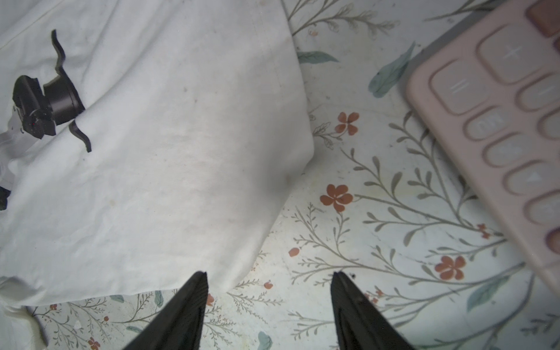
In the actual world, the surface at (38,172) is how far from the surface at (282,72)?
Options: 26.6 cm | 11.5 cm | 17.5 cm
26.6 cm

What distance is the surface at (269,119) from the camera at?
Options: 13.7 cm | 7.8 cm
13.7 cm

Could you work out the distance between the surface at (283,75) and the surface at (269,119)?
Options: 2.8 cm | 1.4 cm | 5.6 cm
2.8 cm

What is the distance between the camera and the surface at (482,190)?
Options: 4.5 cm | 9.6 cm | 20.6 cm | 2.1 cm
9.6 cm

